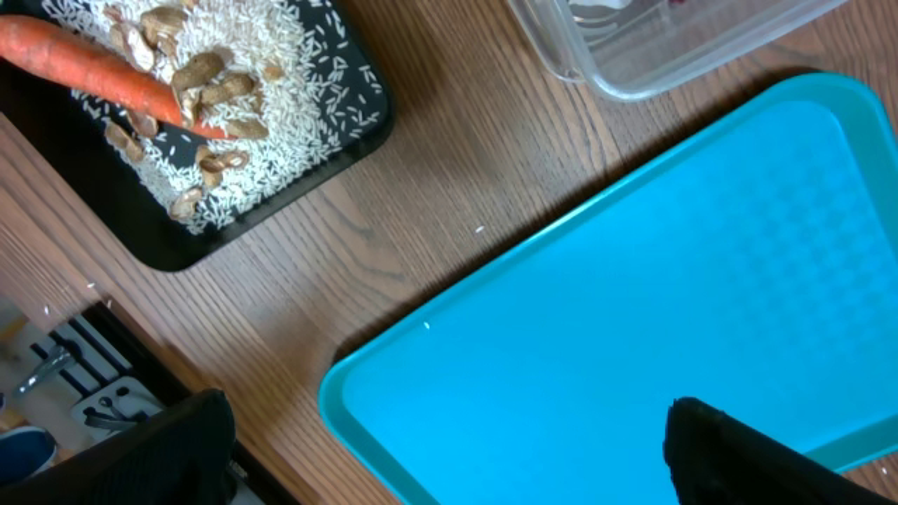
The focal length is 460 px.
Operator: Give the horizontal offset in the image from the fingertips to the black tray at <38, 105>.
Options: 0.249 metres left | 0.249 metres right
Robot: 0.249 metres left
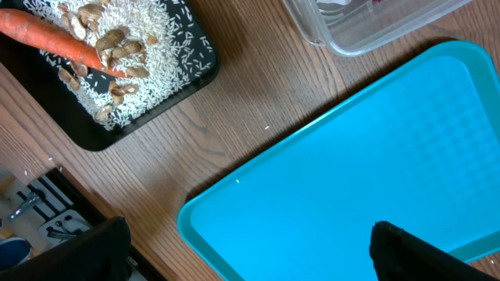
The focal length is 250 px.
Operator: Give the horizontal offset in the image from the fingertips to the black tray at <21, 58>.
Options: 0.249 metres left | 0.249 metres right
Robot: 0.249 metres left
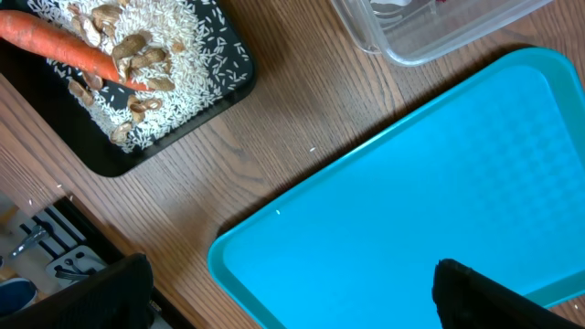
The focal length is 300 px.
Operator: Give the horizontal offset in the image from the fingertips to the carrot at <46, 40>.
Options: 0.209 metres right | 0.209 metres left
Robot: 0.209 metres left
